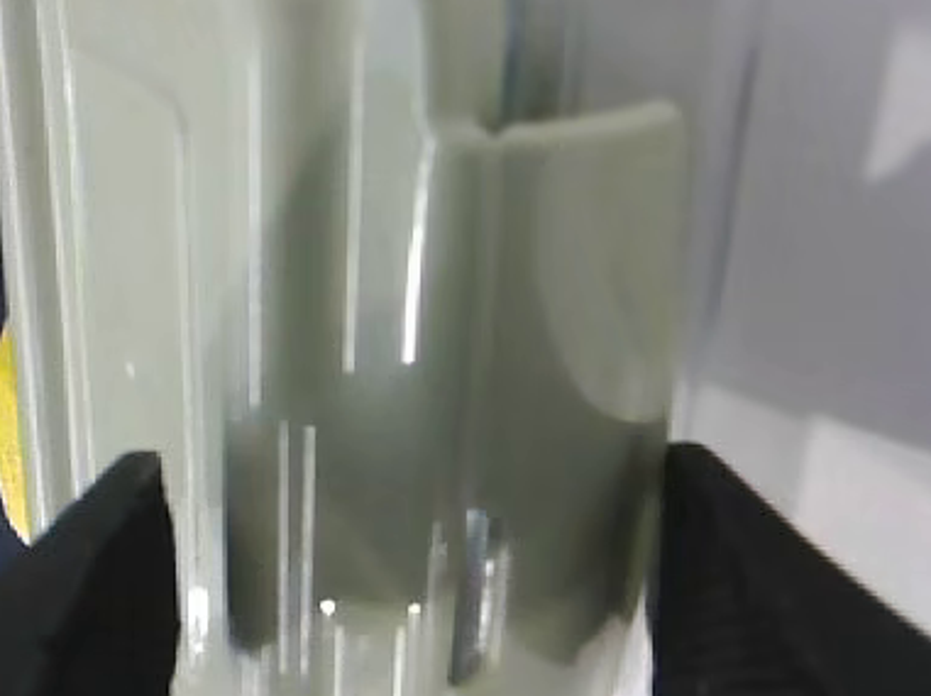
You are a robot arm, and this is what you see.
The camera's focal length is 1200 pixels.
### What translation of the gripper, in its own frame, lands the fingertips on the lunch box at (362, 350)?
0.3 centimeters to the left, then 2.6 centimeters up, then 1.1 centimeters back

